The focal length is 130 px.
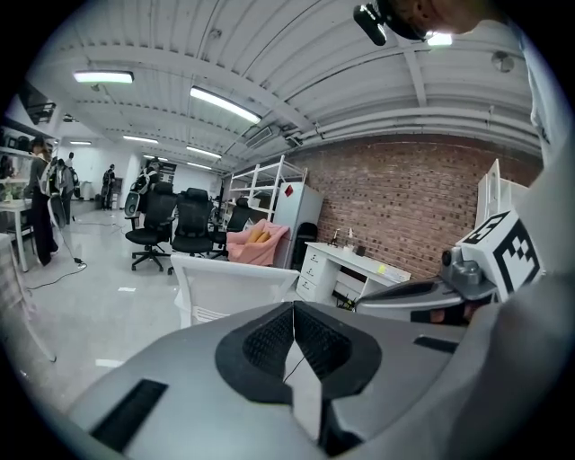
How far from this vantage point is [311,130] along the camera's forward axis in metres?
2.250

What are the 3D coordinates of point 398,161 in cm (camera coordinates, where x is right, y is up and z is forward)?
(143.0, 93.8, 139.9)

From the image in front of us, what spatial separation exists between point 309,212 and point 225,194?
14.098 feet

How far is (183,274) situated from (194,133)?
16.200 feet

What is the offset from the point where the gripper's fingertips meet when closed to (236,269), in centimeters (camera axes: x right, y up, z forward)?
(-17.7, -6.4, 29.3)

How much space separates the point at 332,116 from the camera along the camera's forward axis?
1.929m

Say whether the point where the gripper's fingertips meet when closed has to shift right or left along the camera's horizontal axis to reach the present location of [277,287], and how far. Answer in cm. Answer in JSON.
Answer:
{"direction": "left", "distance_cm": 6.0}

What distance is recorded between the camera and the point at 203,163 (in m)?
4.717

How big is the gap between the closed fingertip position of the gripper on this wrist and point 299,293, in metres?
1.849

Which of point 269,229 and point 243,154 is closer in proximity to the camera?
point 269,229

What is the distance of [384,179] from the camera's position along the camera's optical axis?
1.546m

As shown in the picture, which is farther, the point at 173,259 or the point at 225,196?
the point at 225,196

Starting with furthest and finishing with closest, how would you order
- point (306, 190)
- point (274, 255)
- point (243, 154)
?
point (243, 154), point (274, 255), point (306, 190)

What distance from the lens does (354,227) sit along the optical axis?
72.86 inches

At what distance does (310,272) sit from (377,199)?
1.336m

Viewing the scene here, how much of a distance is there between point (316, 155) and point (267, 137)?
117.1 cm

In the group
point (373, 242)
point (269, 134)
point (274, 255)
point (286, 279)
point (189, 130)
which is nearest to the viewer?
point (286, 279)

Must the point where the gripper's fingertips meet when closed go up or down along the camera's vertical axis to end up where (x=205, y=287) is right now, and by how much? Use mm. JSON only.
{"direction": "down", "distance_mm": 154}

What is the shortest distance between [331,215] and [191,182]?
5.630 meters

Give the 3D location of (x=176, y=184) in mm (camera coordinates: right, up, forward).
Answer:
(-4594, 1913, 4377)

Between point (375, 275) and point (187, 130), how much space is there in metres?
5.511

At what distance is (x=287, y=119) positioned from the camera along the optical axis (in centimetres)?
231.5

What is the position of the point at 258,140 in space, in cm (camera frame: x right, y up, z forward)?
(-77.2, 220.2, 286.5)

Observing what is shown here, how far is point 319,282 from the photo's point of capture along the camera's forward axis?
1.578 metres

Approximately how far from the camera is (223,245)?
2.239 m

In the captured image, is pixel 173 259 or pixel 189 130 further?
pixel 189 130

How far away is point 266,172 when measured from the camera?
291.0 cm
